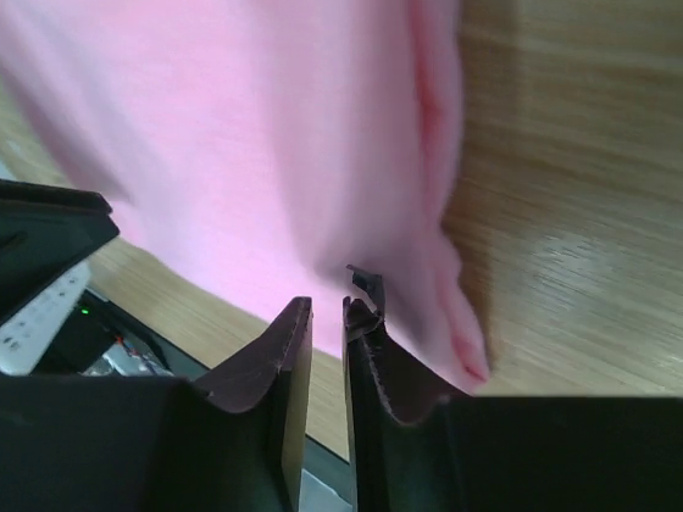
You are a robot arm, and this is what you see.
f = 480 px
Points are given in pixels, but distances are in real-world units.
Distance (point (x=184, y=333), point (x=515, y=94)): 37.6 cm
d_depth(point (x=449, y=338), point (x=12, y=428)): 12.3 cm
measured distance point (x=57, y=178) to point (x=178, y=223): 13.6 cm
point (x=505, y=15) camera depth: 8.4 cm
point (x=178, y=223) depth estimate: 21.7 cm
